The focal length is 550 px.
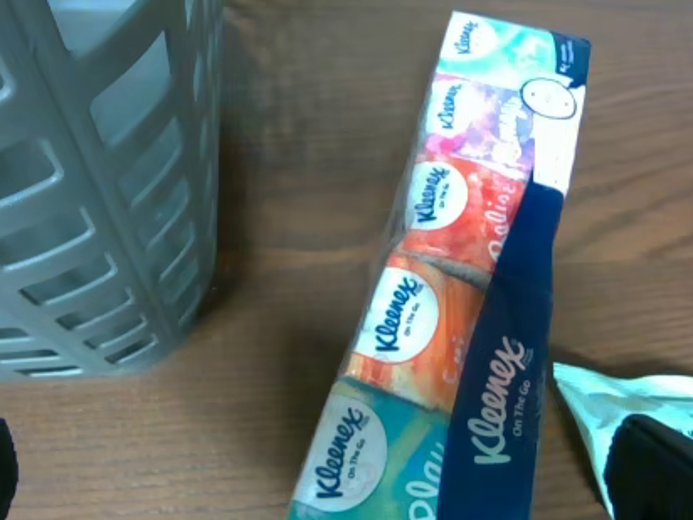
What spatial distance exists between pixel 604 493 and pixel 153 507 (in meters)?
0.181

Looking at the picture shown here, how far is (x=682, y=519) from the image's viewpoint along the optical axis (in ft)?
0.253

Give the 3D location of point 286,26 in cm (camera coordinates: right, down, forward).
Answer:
(-4.0, -15.4, 35.9)

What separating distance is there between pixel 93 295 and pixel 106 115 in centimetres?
6.0

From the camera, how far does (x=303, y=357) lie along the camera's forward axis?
25.0cm

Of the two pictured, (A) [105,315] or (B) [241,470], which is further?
(B) [241,470]

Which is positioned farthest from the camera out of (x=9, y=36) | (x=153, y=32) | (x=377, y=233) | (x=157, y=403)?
(x=377, y=233)

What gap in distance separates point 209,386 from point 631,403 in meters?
0.174

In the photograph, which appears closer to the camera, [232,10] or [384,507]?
[384,507]

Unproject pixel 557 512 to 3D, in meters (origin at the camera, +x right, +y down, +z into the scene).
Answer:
(0.086, 0.103, 0.225)

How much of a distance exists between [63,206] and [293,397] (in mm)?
159

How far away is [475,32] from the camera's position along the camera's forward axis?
283 millimetres

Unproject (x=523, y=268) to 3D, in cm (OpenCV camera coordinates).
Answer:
(6.7, 0.3, 21.2)

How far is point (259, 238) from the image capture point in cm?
27.9

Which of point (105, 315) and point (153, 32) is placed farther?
point (105, 315)

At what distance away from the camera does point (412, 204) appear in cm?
22.1

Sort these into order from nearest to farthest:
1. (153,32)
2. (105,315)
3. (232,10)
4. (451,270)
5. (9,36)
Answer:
(9,36), (153,32), (105,315), (451,270), (232,10)

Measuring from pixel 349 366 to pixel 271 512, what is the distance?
7.7 centimetres

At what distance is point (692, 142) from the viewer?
13.02 inches

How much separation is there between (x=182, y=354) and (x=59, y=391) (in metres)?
0.055

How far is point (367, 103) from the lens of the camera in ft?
1.081

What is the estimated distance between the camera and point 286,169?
30.1 centimetres

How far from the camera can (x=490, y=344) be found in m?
0.195
